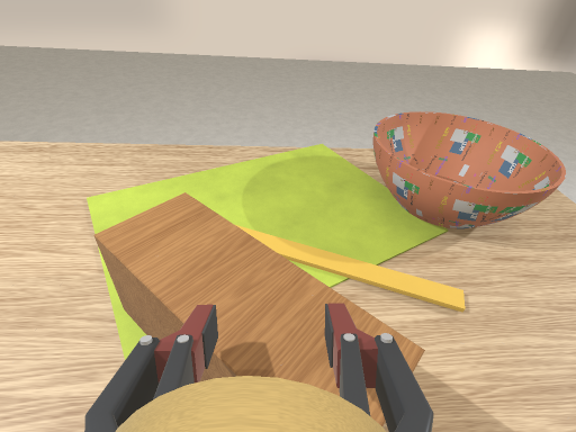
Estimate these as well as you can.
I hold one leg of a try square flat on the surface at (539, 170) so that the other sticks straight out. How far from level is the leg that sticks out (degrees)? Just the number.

18

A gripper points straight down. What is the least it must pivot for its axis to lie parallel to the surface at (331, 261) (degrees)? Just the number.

90

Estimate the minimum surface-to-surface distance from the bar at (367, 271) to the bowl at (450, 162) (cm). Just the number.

8.4

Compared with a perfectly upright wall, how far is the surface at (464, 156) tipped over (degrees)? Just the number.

33

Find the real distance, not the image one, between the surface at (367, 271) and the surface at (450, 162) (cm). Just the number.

27.9

